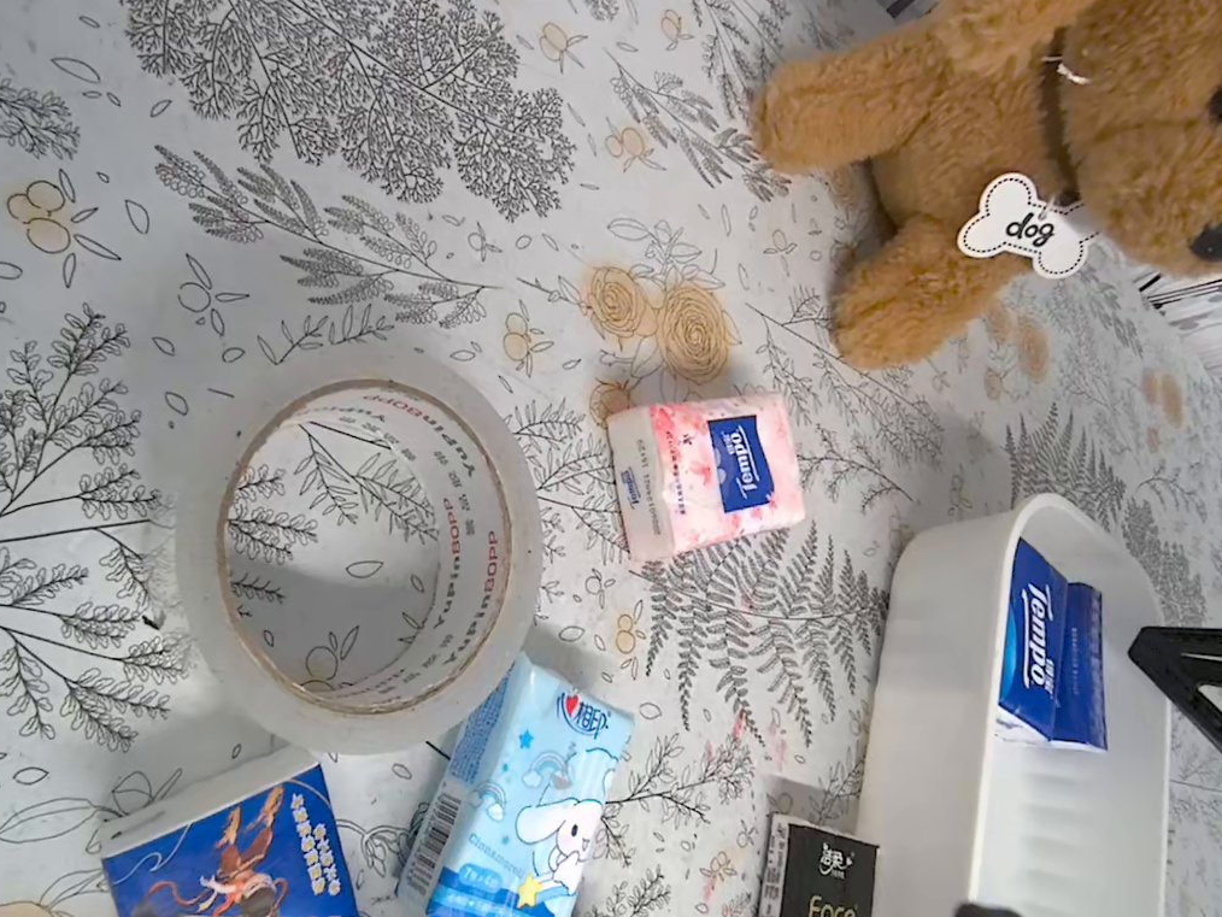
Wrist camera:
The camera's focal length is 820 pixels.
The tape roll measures 95 mm across.
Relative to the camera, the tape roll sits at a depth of 257 mm.
